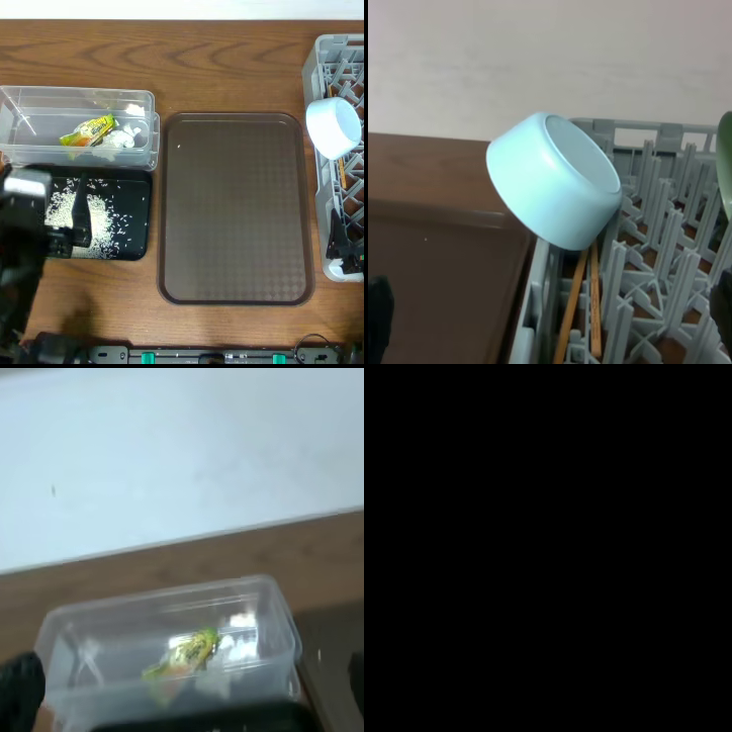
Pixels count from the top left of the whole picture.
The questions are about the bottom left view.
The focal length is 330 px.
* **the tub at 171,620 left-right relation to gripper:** left
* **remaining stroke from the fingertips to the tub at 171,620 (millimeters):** 326
